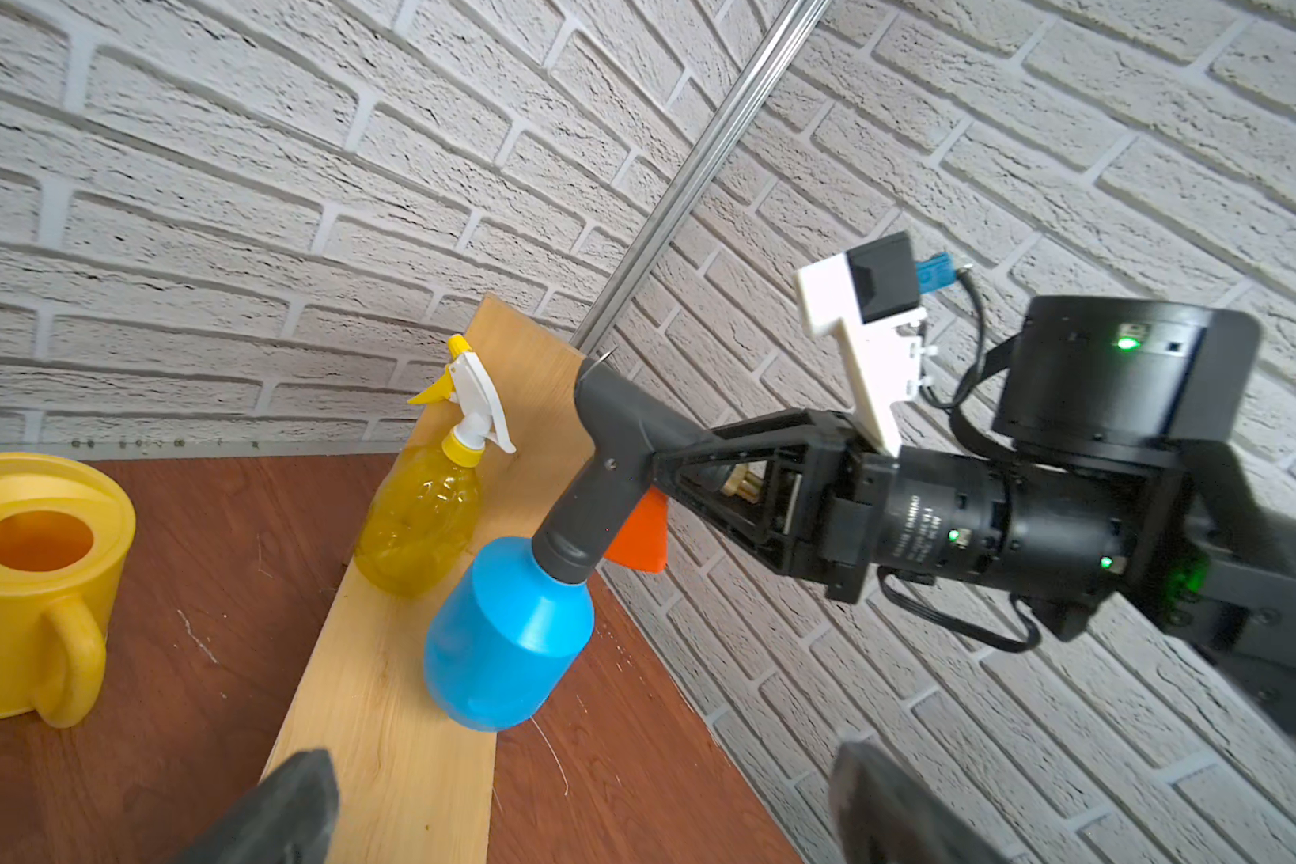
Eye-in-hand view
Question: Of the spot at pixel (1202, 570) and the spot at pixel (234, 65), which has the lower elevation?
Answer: It's the spot at pixel (234, 65).

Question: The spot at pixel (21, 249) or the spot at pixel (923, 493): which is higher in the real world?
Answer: It's the spot at pixel (923, 493).

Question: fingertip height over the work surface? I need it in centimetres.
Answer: The drop is 36.1 cm.

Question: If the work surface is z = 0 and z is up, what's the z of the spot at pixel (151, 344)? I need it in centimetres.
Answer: It's 9.5 cm up.

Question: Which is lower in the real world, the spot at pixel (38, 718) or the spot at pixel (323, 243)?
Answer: The spot at pixel (38, 718) is lower.

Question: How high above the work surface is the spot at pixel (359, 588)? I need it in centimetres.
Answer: It's 7.3 cm up.

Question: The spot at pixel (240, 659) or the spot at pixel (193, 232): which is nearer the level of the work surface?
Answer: The spot at pixel (240, 659) is lower.

